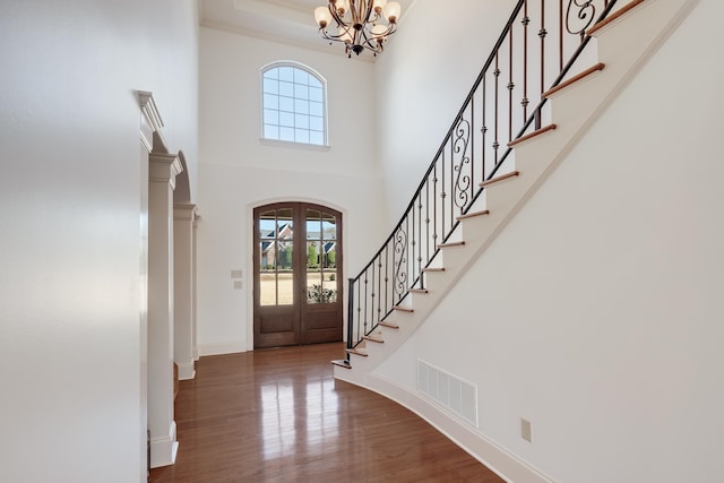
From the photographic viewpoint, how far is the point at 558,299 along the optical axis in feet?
6.66

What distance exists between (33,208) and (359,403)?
11.6 ft

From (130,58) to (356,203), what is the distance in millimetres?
5308

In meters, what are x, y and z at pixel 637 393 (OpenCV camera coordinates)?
(1.27, 0.70, 1.65)

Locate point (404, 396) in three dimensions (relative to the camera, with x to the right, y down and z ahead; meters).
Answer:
(0.43, 1.58, 3.66)

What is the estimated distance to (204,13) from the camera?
567 cm

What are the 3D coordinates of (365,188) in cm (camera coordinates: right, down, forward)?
(7, -100, 676)

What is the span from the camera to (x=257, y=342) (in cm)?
603

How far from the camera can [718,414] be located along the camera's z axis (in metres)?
1.38

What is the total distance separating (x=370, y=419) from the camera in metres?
3.37

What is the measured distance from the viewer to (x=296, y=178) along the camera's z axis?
20.7ft

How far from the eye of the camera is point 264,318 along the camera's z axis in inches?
241

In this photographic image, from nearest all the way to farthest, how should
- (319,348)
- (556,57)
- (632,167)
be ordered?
(632,167), (556,57), (319,348)

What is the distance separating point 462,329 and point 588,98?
178 cm

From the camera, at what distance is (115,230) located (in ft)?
4.09

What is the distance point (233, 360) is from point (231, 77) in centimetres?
459

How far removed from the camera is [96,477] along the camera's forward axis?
3.49ft

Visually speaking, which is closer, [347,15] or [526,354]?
[526,354]

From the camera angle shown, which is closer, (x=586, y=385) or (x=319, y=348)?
(x=586, y=385)

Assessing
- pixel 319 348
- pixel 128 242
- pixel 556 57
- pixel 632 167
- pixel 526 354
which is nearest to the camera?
pixel 128 242

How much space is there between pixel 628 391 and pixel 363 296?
4937 mm

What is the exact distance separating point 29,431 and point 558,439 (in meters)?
2.34

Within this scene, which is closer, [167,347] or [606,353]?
[606,353]
